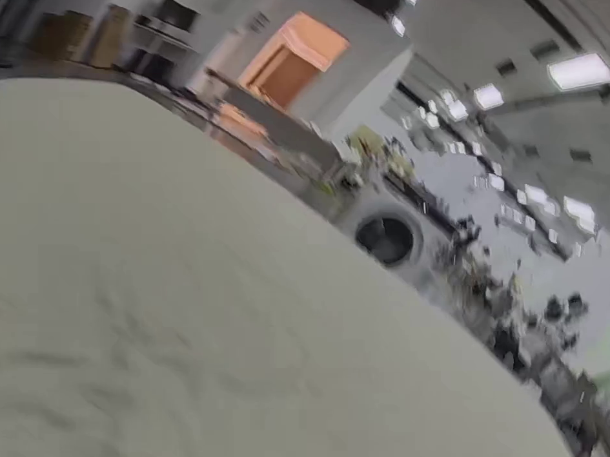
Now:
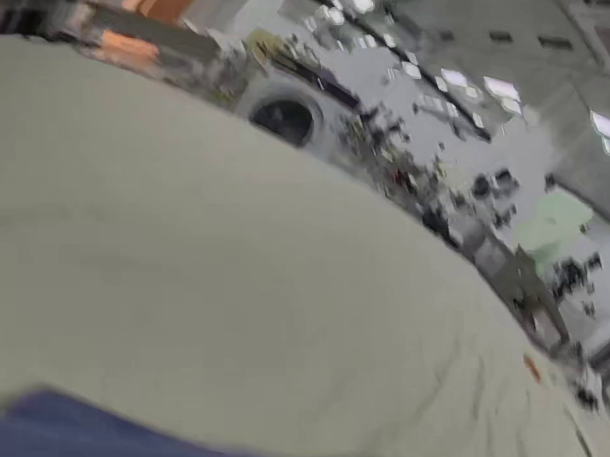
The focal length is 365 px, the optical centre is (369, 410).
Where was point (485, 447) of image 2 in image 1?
out of view
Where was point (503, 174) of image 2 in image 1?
[575, 298]
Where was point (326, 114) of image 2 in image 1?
[425, 237]
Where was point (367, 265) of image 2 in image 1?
[473, 434]
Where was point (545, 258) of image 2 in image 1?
[607, 385]
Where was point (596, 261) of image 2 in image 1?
out of view
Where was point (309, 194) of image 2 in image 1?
[429, 356]
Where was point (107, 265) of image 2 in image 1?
[335, 453]
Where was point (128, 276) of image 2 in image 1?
out of view
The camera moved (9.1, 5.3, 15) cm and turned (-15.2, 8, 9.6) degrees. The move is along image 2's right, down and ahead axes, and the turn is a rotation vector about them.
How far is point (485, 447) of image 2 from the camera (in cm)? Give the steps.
In image 1: out of view, so can't triangulate
Depth ≈ 38.7 cm
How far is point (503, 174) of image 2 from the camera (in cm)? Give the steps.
In image 1: (575, 298)
Lens distortion: too large to triangulate
Depth ≈ 423.8 cm
